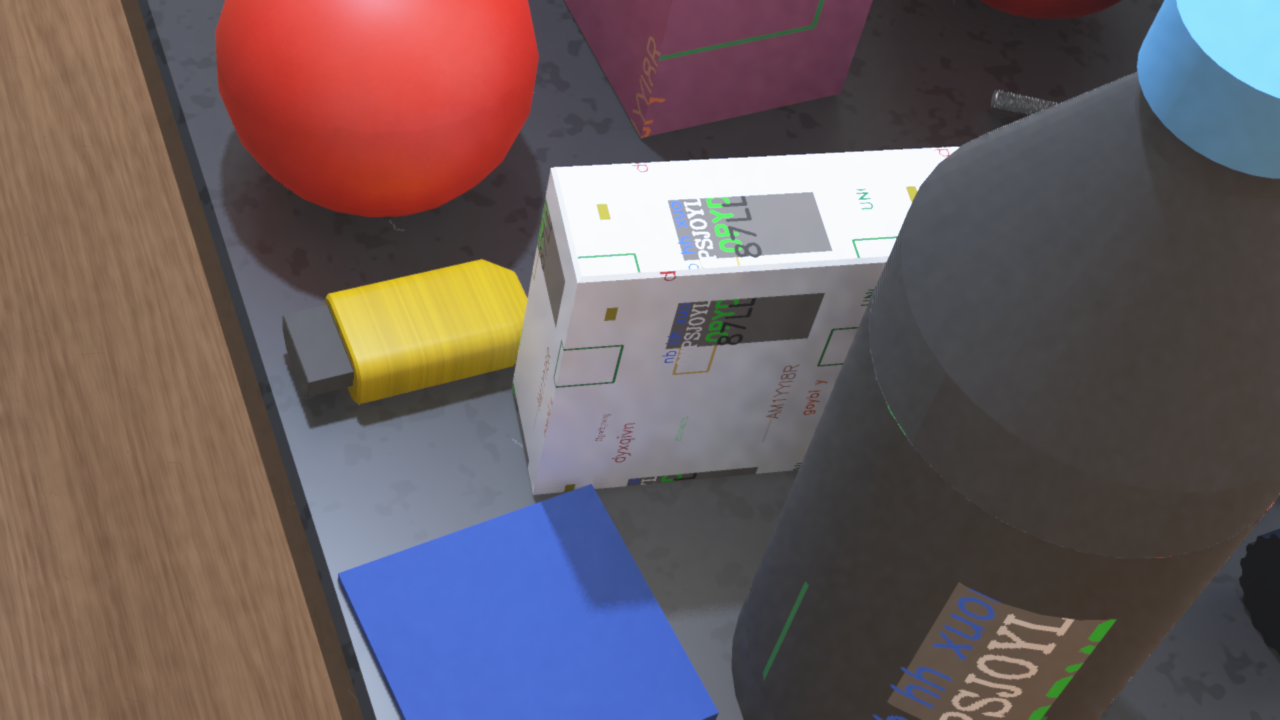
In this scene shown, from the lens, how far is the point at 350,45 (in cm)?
38.0

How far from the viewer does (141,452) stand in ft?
3.942

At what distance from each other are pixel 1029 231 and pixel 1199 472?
0.041 metres

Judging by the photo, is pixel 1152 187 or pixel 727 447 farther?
pixel 727 447

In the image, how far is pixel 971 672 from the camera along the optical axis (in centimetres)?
30.5

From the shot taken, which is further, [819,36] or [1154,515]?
[819,36]

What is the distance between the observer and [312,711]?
1116 millimetres

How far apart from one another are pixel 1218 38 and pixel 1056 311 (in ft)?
0.142

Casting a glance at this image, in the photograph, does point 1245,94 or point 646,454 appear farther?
point 646,454

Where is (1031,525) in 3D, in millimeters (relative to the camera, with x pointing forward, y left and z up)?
(271, -57, -24)

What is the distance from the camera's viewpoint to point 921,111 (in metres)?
0.478

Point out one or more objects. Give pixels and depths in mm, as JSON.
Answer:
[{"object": "box", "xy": [699, 311], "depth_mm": 349}]

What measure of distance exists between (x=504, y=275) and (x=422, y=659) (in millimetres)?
90

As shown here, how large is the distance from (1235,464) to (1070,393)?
0.026 m

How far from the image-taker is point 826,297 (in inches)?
13.94

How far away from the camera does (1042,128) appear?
0.265 metres

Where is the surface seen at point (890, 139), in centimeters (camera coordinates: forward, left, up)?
(47.0, -6.3, 5.5)

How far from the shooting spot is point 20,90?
53.62 inches
